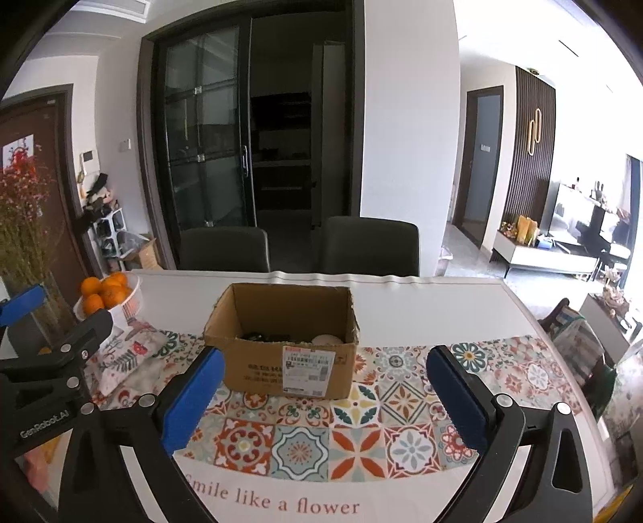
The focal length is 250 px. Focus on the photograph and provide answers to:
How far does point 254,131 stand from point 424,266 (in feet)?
9.248

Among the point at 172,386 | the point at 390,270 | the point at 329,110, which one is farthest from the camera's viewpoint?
the point at 329,110

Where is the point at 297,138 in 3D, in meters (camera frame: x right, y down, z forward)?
(-0.371, -1.857, 2.936)

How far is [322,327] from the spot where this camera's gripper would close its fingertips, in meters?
0.378

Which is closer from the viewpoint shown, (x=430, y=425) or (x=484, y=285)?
(x=430, y=425)

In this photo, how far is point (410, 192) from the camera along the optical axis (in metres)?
1.420

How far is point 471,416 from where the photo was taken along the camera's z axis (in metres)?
0.066

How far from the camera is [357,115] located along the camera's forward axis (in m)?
1.178

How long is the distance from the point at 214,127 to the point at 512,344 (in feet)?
6.158

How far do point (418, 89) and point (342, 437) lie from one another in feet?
5.325

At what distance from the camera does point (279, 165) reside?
308.6cm

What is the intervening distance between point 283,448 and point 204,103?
1.838 metres

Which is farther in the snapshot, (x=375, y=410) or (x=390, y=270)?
(x=390, y=270)

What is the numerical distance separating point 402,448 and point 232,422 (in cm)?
29.4

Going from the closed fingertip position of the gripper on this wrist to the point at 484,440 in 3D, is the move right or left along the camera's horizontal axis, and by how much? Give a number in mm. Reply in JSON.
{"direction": "right", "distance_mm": 51}

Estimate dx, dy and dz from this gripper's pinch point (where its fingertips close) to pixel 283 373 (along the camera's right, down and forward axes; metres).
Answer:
(-0.066, 0.116, 0.241)

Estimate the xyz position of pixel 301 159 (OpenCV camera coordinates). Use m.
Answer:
(-0.312, -1.564, 3.046)

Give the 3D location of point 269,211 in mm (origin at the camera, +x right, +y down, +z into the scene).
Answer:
(-807, -942, 3435)

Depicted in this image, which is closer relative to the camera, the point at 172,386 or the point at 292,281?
the point at 172,386

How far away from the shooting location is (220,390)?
0.417m

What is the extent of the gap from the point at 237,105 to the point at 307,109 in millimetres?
1860

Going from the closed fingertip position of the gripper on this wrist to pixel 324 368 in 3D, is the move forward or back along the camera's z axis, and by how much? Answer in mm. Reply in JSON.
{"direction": "forward", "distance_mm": 229}

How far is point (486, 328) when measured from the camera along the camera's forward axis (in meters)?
0.552

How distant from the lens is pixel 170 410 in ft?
0.210

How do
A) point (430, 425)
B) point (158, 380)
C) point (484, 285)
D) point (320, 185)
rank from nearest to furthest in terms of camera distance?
point (430, 425), point (158, 380), point (484, 285), point (320, 185)

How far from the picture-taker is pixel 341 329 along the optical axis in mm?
503

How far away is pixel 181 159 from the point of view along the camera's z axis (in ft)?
4.642
